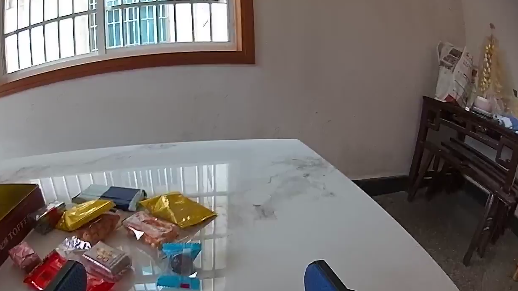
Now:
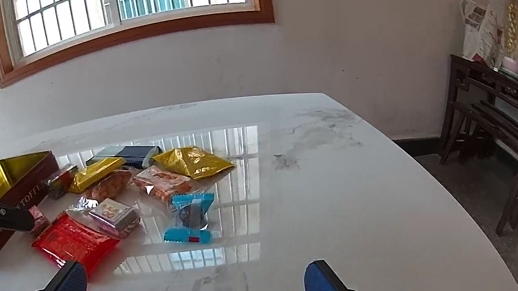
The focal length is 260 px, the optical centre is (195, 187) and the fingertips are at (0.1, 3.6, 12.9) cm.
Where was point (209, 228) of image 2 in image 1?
[198, 276]
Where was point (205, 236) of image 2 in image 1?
[195, 283]
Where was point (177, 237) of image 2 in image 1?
[170, 283]
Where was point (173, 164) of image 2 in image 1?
[159, 211]
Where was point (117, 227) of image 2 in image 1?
[112, 271]
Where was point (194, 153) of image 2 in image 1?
[179, 201]
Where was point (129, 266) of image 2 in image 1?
out of view
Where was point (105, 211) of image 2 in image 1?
[99, 255]
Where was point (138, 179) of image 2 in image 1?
[128, 224]
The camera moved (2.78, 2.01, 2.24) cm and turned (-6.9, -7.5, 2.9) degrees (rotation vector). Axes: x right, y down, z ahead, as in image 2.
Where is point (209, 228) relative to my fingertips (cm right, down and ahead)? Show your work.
Same point in image 1: (198, 276)
Lens distortion: small
With the camera's turn undone = (198, 276) rotated by (6.9, 7.5, -2.9) degrees = (235, 242)
Disparity in x = 235 - 209 = 26 px
Pixels from centre = 235 - 195 = 40 px
Depth = (focal length * move right - pixels from centre * move ahead) / disparity = (260 * 2.78 - 40 * 2.24) / 26 = (722.8 - 89.6) / 26 = 633.2 / 26 = 24.4 cm
Right of the camera = (x - centre x) * depth / focal length = (209 - 195) * 24.4 / 260 = 1.3 cm
Down from the camera = (y - centre y) * depth / focal length = (228 - 187) * 24.4 / 260 = 3.8 cm
Offset = (right, down, depth) - fingertips = (1.3, 3.8, 24.4) - (0.1, 3.6, 12.9) = (1.2, 0.2, 11.5) cm
Would the fingertips close on that exact spot? no
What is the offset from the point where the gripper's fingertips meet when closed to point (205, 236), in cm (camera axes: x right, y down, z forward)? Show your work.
Same point in image 1: (195, 283)
Lens distortion: small
With the camera's turn undone = (195, 283) rotated by (6.9, 7.5, -2.9) degrees = (233, 249)
Disparity in x = 233 - 205 = 28 px
Pixels from centre = 233 - 195 = 38 px
Depth = (focal length * move right - pixels from centre * move ahead) / disparity = (260 * 2.78 - 38 * 2.24) / 28 = (722.8 - 85.12) / 28 = 637.68 / 28 = 22.8 cm
Right of the camera ≈ 1.0 cm
Down from the camera ≈ 4.4 cm
Offset = (right, down, depth) - fingertips = (1.0, 4.4, 22.8) - (0.1, 3.6, 12.9) = (0.9, 0.8, 9.9) cm
Would the fingertips close on that exact spot? no
